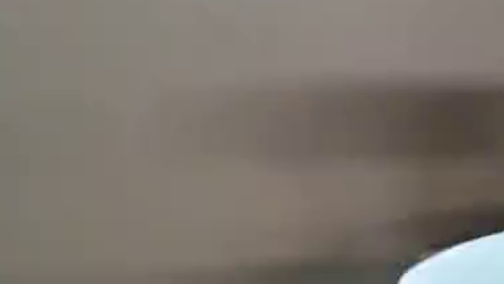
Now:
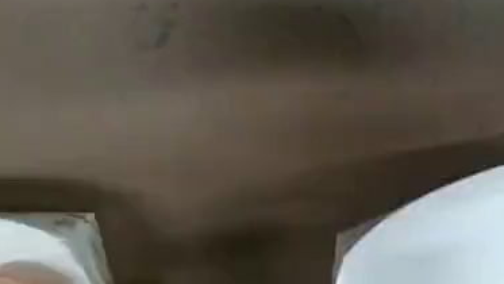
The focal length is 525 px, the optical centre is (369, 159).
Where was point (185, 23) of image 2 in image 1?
out of view
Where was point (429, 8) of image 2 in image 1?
out of view
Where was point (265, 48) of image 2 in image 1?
out of view
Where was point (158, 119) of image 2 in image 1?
out of view
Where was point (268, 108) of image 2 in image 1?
out of view
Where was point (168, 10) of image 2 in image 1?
out of view
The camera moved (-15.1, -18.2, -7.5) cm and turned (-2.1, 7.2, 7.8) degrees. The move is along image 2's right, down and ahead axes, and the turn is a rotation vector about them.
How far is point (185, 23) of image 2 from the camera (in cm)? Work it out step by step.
Match in image 1: out of view, so can't triangulate
Depth by eye: about 17.2 cm
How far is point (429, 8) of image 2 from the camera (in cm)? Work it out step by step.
Match in image 1: out of view, so can't triangulate
Depth by eye: about 18.2 cm
